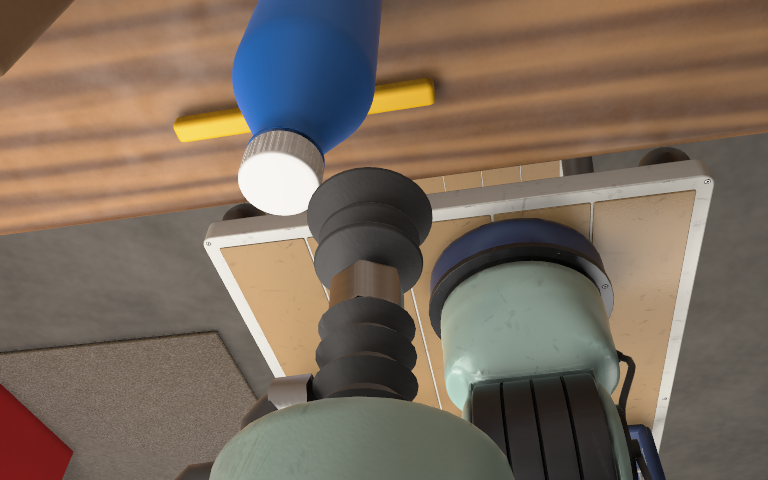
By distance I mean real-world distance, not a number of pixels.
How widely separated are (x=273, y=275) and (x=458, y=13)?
314 millimetres

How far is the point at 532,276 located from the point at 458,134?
0.446ft

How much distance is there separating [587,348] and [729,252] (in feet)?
5.507

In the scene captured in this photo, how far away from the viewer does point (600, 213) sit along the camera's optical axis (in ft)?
1.847

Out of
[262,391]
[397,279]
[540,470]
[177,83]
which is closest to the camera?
[397,279]

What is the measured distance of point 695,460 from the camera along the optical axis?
9.227 feet

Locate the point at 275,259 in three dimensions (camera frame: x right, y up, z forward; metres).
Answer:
(-0.107, -0.019, 0.618)

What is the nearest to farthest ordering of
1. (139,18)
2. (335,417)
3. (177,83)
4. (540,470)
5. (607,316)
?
(335,417) → (540,470) → (139,18) → (177,83) → (607,316)

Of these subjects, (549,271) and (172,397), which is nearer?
(549,271)

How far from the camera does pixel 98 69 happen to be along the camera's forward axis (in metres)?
0.504

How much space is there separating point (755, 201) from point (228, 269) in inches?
66.08

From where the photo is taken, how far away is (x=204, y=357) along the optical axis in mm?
2362

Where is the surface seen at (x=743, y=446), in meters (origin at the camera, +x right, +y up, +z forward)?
(1.558, -0.895, 2.715)

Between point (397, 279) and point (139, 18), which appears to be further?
point (139, 18)

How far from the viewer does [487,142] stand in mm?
539

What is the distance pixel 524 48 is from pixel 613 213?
0.584 feet

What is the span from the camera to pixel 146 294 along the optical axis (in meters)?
2.150

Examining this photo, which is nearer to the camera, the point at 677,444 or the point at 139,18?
the point at 139,18

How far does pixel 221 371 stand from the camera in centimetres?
242.2

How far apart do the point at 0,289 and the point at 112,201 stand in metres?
1.895

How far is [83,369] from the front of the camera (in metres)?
2.444

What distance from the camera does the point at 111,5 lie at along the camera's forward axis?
0.467 metres

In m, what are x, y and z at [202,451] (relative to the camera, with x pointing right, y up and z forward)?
(-0.831, -0.968, 2.869)
